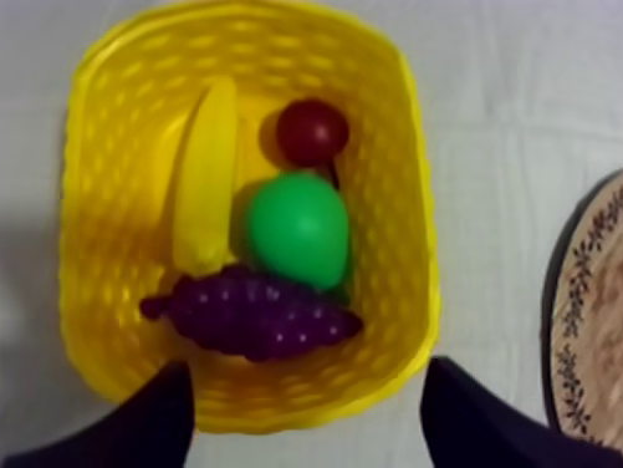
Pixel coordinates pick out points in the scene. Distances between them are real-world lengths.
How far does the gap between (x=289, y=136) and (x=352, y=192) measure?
0.181 ft

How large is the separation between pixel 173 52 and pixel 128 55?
32mm

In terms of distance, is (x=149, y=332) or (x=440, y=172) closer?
(x=149, y=332)

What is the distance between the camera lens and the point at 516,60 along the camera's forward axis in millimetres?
378

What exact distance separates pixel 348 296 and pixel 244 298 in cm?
7.4

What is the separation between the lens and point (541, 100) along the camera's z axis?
0.374m

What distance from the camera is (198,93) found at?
0.317 metres

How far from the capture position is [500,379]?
33.3cm

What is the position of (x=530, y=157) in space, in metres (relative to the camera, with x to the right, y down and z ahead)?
(0.180, -0.063, 0.364)

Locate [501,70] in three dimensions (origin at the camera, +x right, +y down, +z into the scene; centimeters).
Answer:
(16.4, -14.1, 37.5)

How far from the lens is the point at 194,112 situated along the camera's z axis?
318 mm

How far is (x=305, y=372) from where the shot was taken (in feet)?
0.864

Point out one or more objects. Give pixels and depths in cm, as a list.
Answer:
- yellow basket [110, 151]: 26.2 cm
- small red fruit [311, 131]: 30.7 cm
- green pear [299, 227]: 27.8 cm
- banana [207, 176]: 30.3 cm

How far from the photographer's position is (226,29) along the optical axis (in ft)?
0.886

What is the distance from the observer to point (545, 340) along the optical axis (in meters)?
0.341

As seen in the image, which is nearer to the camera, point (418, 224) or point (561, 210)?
point (418, 224)

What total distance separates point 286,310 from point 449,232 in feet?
0.492

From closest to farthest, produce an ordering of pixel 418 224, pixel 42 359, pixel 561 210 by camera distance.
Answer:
pixel 418 224 → pixel 42 359 → pixel 561 210
